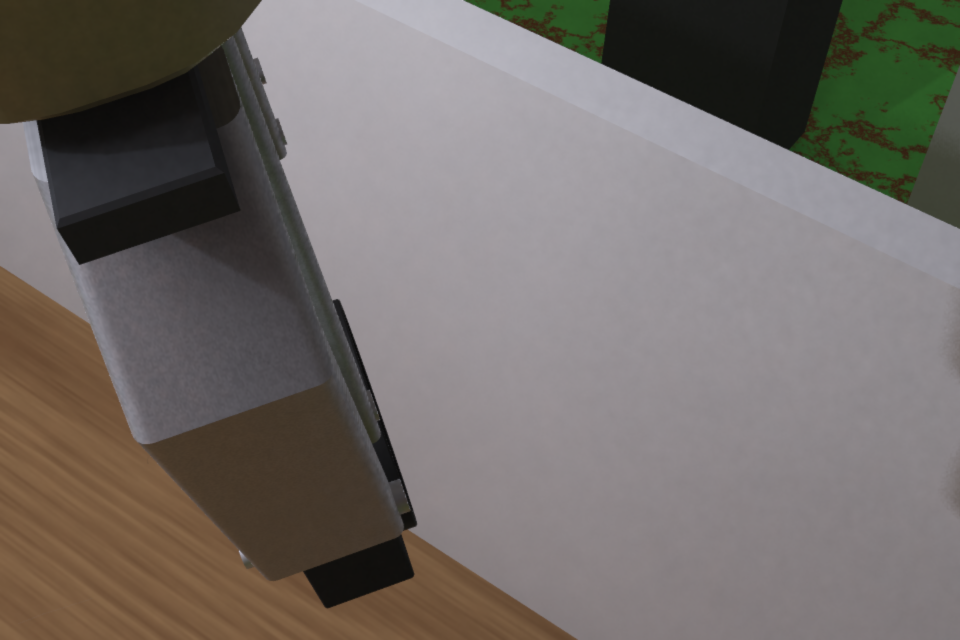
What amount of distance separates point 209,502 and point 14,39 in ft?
0.191

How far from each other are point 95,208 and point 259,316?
2.0 cm

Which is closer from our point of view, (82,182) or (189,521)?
(82,182)

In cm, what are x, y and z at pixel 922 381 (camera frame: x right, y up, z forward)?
(11.5, -1.6, 35.4)

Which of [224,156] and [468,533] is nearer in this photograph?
[224,156]

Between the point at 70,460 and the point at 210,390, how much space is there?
0.497 metres

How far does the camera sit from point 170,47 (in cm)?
10.9

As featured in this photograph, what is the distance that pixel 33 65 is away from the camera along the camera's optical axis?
10.6 cm

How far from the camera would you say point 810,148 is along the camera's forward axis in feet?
5.974

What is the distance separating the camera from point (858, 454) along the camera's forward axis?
0.385 metres

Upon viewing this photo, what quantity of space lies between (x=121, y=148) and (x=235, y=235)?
0.014m

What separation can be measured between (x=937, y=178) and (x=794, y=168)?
1.224 metres

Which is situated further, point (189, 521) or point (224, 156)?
point (189, 521)

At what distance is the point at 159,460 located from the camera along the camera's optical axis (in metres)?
0.130

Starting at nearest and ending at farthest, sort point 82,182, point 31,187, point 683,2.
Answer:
point 82,182 → point 31,187 → point 683,2

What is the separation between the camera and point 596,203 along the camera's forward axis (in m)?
0.387

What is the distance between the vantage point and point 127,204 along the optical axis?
111mm

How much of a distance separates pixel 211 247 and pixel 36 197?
0.509 metres

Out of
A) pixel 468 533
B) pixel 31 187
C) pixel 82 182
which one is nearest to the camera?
pixel 82 182

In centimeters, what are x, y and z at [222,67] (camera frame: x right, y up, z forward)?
(-2.4, 2.4, 12.7)

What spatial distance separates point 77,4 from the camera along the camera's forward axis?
0.337 feet

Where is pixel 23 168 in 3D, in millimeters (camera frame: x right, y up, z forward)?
(-198, 66, 591)

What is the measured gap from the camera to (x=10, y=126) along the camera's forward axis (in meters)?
0.575
